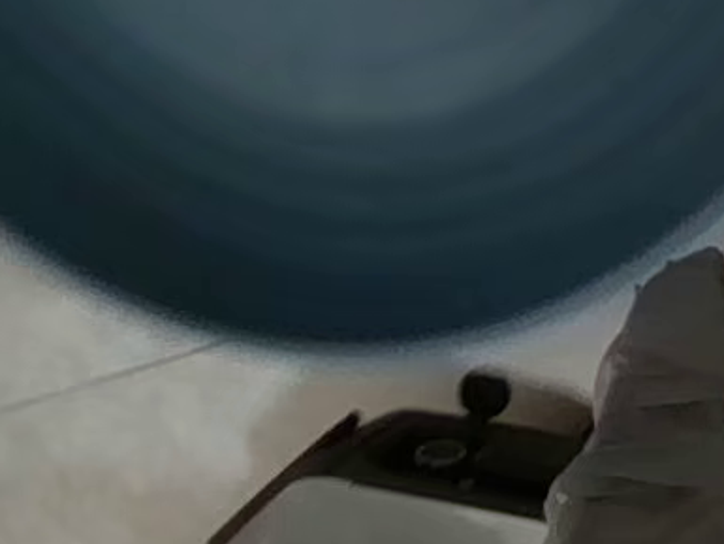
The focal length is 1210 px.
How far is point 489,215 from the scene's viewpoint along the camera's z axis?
17.8cm

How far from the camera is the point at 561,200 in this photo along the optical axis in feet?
0.55

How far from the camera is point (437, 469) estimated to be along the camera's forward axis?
1.733ft

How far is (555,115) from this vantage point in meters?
0.17

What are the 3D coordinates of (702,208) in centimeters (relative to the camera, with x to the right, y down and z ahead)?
(4.2, -0.8, 14.7)

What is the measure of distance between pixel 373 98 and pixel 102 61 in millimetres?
48

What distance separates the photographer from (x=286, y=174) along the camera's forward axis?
20.0cm

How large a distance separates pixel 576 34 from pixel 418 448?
1.312 feet

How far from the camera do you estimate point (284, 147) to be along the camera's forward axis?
19.9cm

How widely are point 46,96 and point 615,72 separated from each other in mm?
99

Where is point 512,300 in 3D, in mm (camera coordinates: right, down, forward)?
(21, 4, 168)

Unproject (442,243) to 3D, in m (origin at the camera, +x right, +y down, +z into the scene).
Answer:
(0.013, -0.004, 0.183)

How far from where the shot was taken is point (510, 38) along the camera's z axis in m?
0.17

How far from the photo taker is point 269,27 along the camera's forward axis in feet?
0.64

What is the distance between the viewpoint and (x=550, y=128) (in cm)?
17.0
